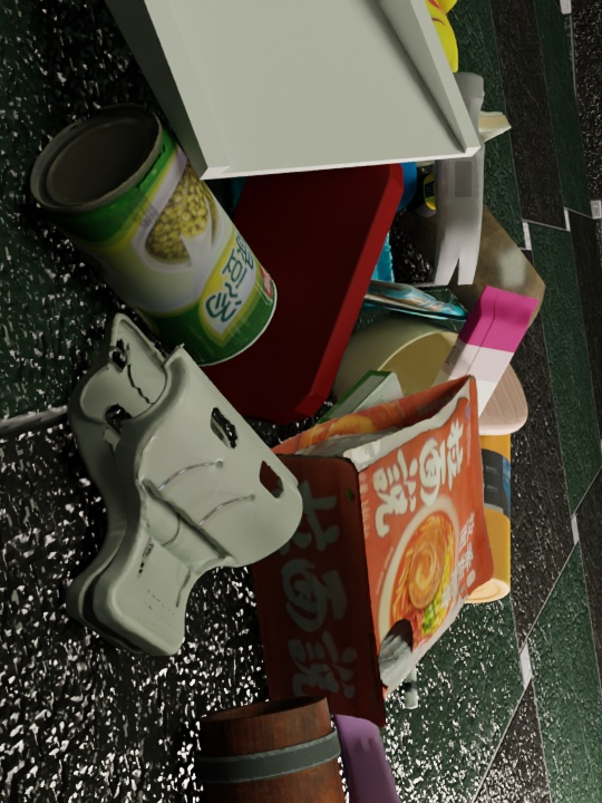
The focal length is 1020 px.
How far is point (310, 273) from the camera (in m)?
0.554
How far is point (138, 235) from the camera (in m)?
0.464
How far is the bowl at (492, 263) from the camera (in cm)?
97.1
